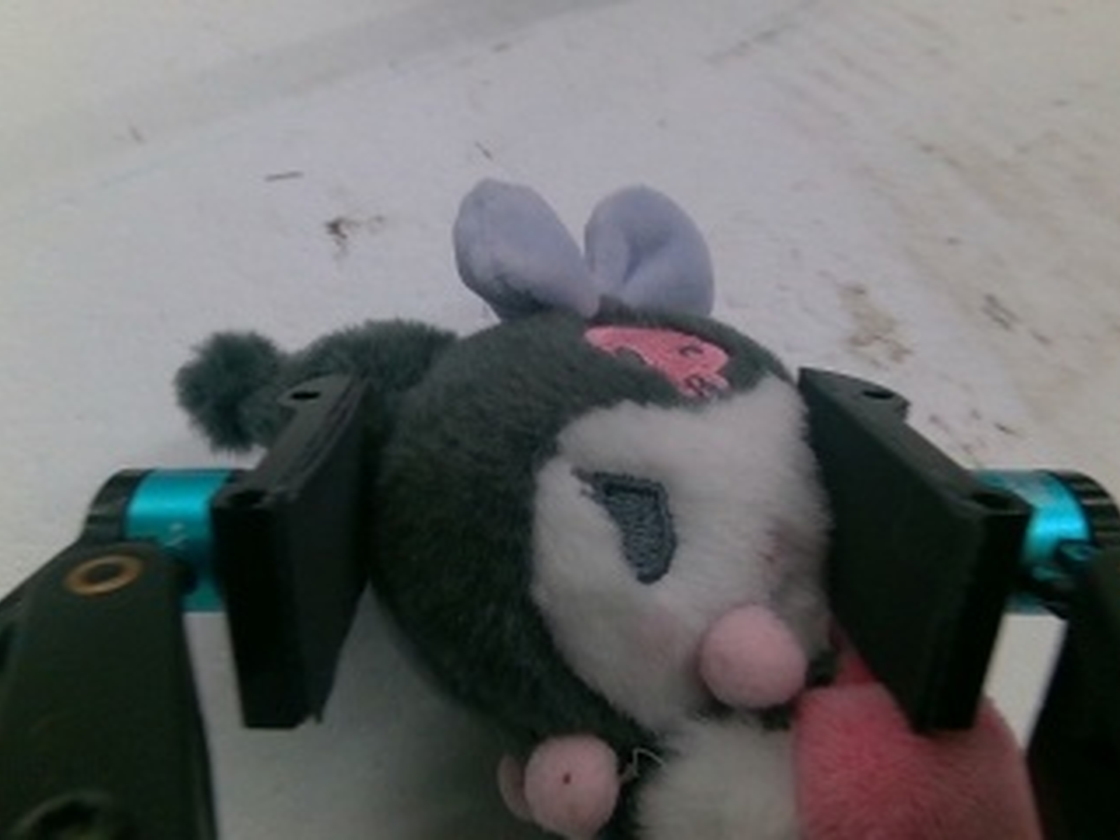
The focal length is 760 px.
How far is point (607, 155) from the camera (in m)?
0.183
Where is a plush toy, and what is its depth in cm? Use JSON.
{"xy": [600, 505], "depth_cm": 8.5}
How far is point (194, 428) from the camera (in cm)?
14.0
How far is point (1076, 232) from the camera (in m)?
0.179
